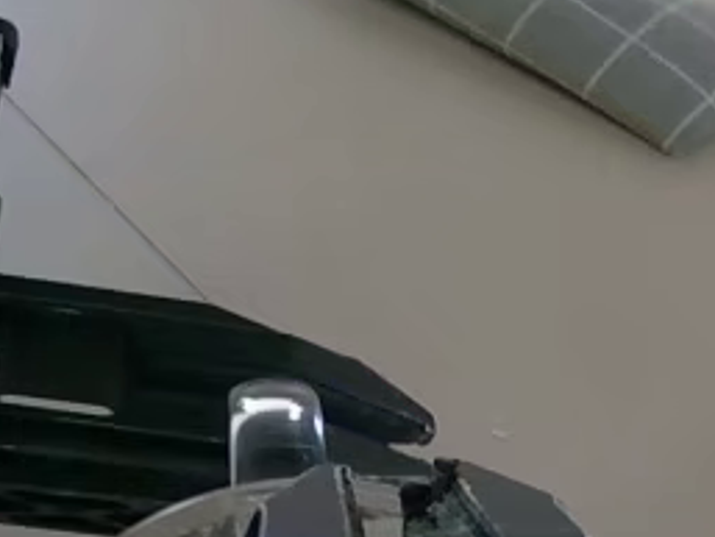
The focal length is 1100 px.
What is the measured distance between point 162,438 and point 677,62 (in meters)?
0.357

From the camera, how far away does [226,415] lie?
16.3cm

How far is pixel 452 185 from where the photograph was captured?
0.414 meters

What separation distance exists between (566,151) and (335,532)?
384mm

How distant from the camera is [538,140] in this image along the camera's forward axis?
17.64 inches

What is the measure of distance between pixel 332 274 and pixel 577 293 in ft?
0.271

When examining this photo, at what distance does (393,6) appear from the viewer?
517mm

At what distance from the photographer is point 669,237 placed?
0.409 meters

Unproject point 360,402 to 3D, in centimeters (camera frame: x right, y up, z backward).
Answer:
(0.0, -2.1, -17.3)

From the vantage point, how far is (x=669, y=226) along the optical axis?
1.365 feet

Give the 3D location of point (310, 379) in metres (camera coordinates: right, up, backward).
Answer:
(-0.007, -0.017, -0.169)

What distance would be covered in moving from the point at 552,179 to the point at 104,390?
0.968 ft

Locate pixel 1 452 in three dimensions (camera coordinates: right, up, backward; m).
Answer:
(-0.052, -0.027, -0.156)

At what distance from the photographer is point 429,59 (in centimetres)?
48.6

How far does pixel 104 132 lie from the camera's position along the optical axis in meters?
0.404

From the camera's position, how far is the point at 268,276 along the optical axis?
353 mm

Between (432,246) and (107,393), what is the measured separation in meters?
0.232

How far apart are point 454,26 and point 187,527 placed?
15.76 inches
